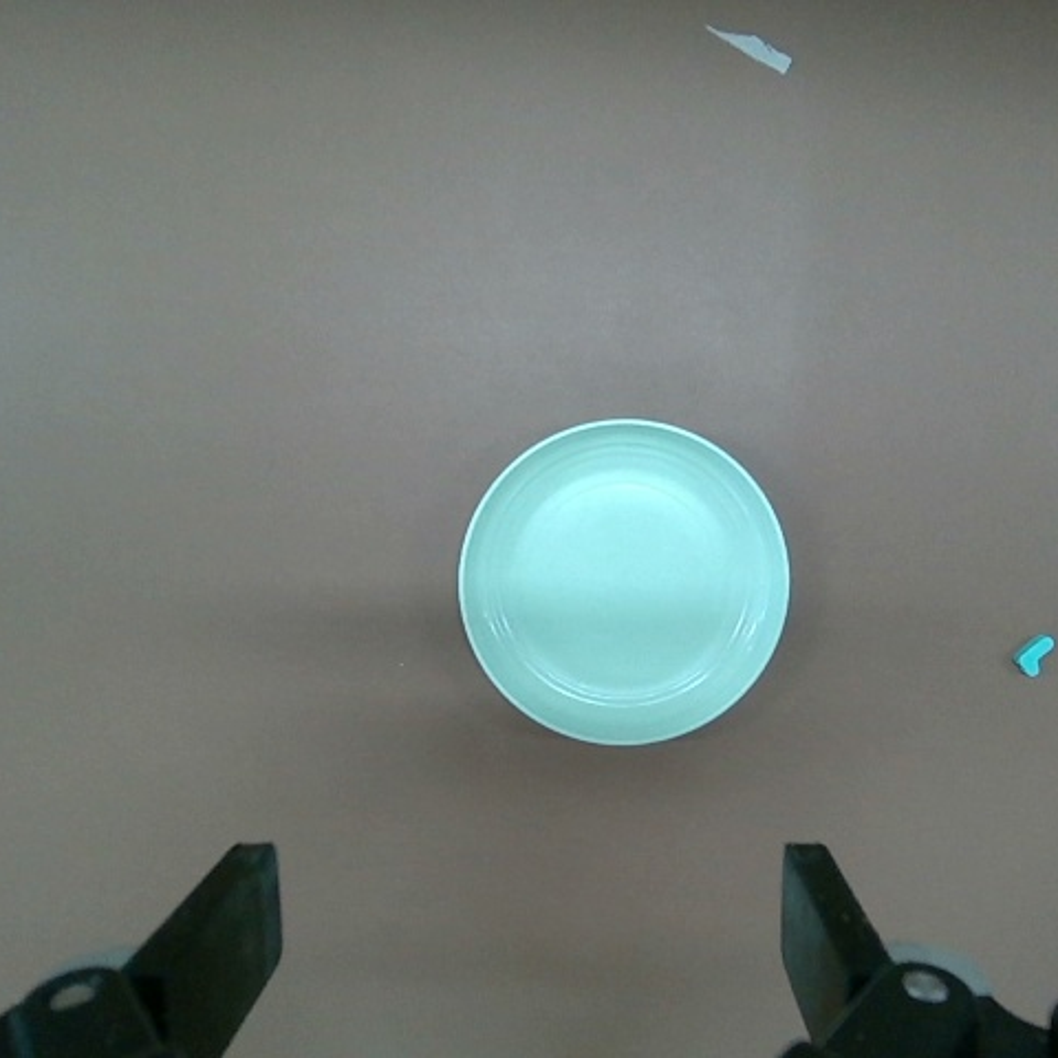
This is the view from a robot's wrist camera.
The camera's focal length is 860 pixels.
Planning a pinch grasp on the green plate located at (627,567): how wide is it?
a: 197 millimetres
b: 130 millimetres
a: 197 millimetres
